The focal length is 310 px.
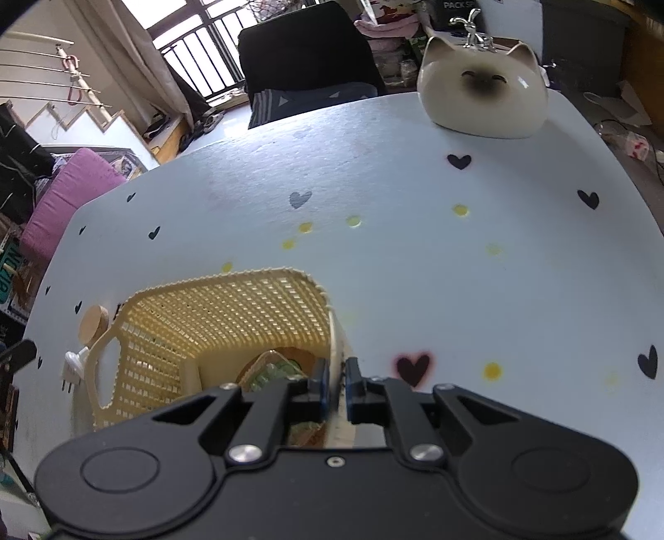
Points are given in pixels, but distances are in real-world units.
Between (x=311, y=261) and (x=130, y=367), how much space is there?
194 mm

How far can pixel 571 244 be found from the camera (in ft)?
0.741

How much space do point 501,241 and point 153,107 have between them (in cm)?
316.4

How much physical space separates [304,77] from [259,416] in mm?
1194

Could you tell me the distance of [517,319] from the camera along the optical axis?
0.701ft

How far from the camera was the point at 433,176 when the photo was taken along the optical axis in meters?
0.308

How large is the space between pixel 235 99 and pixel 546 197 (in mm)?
2755

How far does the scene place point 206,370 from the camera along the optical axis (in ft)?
0.848

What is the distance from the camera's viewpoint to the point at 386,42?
1.402 meters

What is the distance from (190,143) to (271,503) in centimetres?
281.1

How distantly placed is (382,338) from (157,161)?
2.486 meters

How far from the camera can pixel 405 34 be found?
4.274 ft

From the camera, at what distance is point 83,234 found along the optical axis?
1.754 ft

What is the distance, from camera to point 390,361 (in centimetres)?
23.0

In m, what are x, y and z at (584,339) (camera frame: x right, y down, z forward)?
(0.195, 0.041, 0.187)

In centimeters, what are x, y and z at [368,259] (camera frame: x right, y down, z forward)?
(2.6, -2.6, 28.0)

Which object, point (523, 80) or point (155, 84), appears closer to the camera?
point (523, 80)

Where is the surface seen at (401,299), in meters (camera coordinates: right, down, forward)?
(0.052, 0.010, 0.251)

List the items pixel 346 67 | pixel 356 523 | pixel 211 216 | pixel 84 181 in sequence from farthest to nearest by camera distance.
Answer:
pixel 84 181 > pixel 346 67 > pixel 211 216 > pixel 356 523

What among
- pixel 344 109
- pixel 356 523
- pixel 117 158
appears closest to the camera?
pixel 356 523

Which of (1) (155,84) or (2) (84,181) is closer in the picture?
(2) (84,181)

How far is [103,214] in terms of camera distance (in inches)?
21.08

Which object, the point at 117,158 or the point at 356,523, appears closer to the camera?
the point at 356,523
